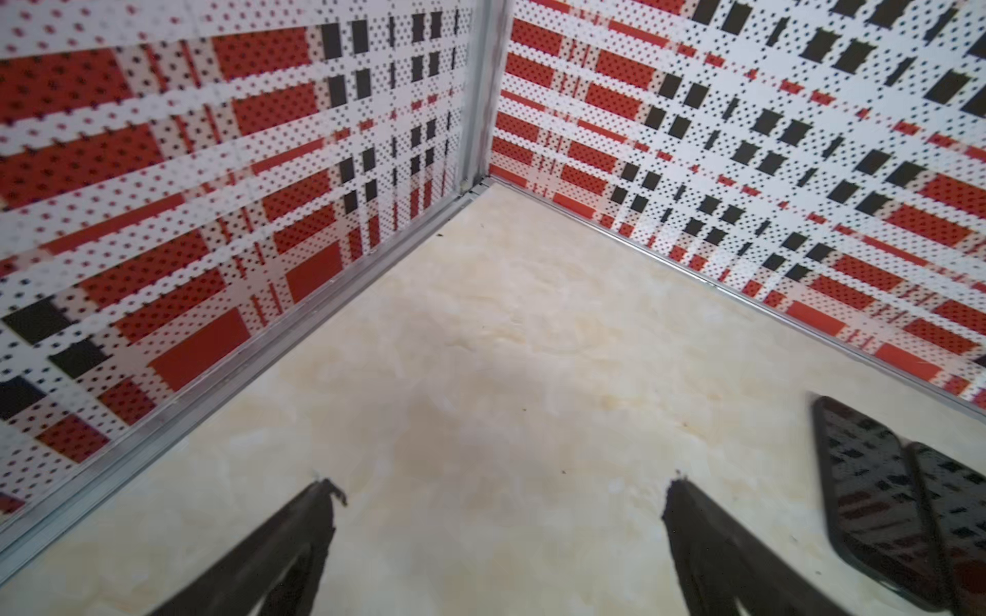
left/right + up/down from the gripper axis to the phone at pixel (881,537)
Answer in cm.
30.0 cm to the right, 18.6 cm down
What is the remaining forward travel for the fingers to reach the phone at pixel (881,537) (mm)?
About 100 mm
